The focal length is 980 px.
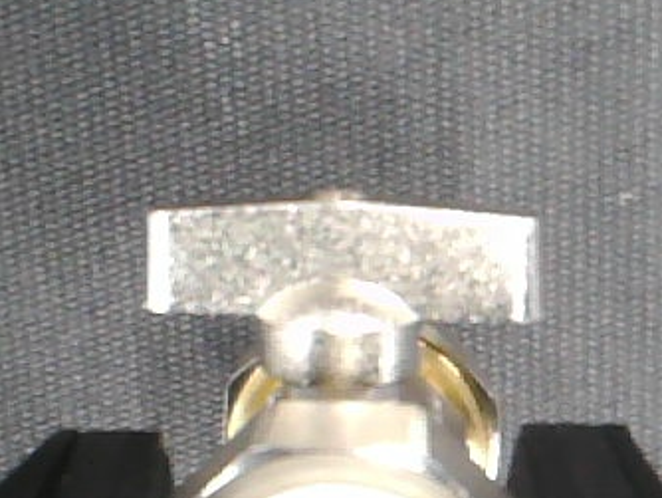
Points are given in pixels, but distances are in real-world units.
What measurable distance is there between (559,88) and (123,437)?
10.3 cm

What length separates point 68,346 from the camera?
18.5cm

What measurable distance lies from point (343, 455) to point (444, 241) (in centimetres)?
4.0

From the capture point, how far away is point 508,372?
0.18 metres

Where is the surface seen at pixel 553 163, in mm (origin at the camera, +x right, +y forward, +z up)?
(40, 173, 15)

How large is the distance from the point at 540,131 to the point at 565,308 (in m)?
0.03

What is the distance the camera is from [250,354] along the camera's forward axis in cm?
17.2

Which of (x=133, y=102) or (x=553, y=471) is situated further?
(x=133, y=102)

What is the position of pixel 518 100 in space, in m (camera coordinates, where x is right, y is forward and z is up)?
(0.033, 0.172, 0.026)

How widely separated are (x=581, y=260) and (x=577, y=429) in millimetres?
76

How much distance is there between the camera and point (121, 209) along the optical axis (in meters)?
0.18

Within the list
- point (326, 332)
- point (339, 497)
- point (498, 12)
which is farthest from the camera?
point (498, 12)

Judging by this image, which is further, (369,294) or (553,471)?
(369,294)

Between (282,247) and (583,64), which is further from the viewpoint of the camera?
(583,64)

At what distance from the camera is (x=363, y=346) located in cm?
12.2

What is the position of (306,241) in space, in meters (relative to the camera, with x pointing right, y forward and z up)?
(-0.003, 0.127, 0.001)

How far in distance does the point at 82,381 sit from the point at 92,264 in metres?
0.02

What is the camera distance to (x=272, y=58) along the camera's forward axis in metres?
0.17

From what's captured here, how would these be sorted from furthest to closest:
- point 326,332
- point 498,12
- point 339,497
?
point 498,12 > point 326,332 > point 339,497

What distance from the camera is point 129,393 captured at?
0.19 m

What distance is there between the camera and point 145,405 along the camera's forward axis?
0.615ft

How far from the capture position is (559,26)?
0.552ft

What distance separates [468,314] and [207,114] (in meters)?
0.07
